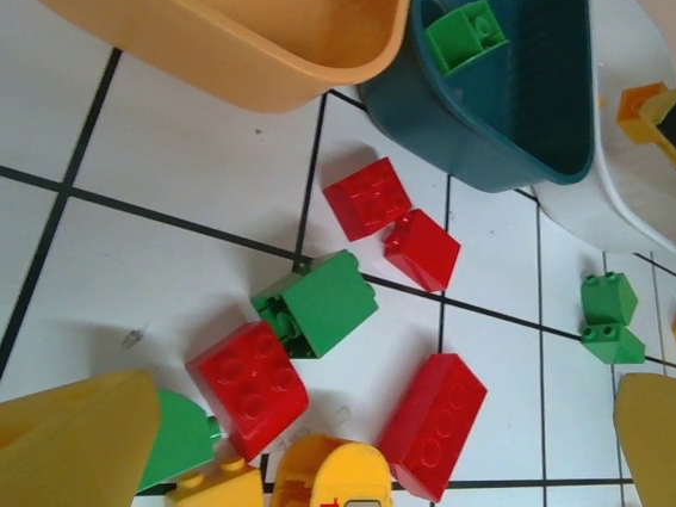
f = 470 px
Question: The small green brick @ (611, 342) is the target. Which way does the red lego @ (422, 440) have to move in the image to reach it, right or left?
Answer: Right

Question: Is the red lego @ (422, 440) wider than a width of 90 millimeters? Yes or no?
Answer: No

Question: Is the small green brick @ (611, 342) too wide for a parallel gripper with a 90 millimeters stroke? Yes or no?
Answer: No

